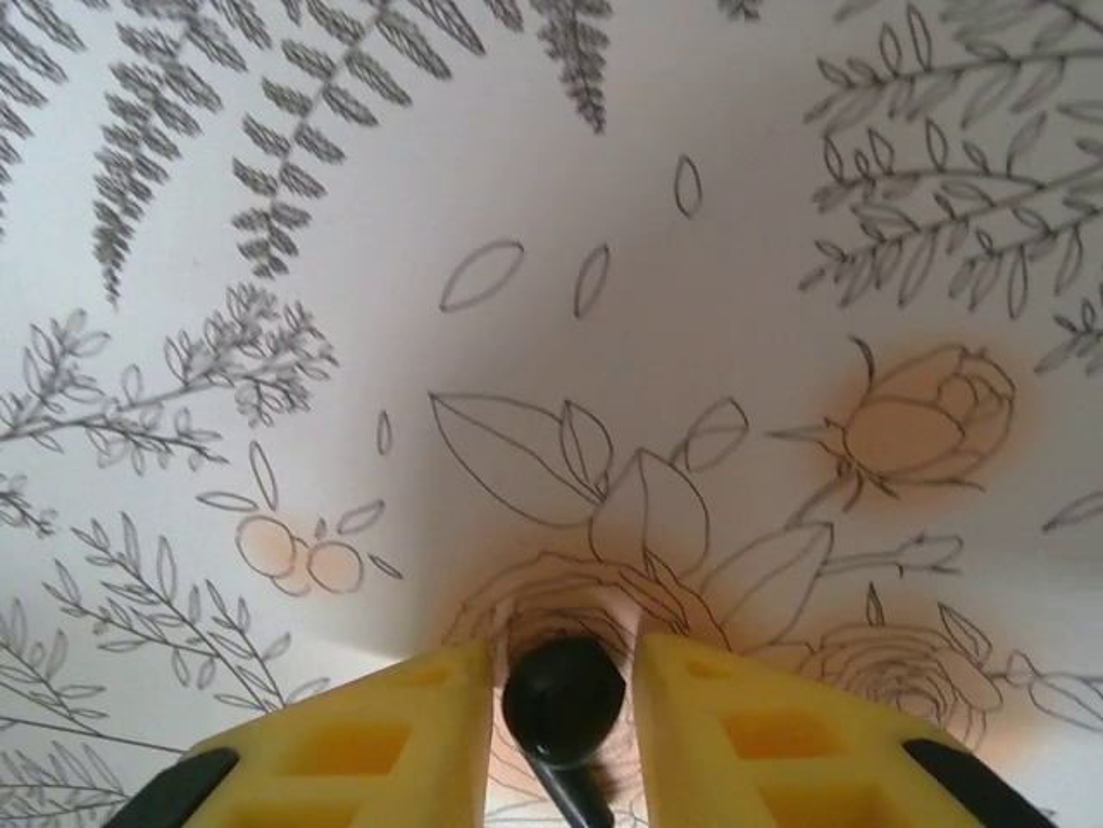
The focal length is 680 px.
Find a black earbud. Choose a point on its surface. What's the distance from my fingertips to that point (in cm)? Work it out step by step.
Where the fingertips would meet: pixel (565, 670), depth ≈ 9.3 cm
Black earbud: pixel (564, 689), depth ≈ 8.8 cm
Forward = object depth - fingertip depth = 8.8 - 9.3 = -0.5 cm
Right of the fingertips ≈ 0.0 cm
Down from the fingertips ≈ 0.1 cm
Total distance = √(forward² + right² + down²) = √((-0.5)² + 0.0² + 0.1²) = 0.5 cm
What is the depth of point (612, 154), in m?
0.08
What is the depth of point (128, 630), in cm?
10.3
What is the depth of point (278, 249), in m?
0.09
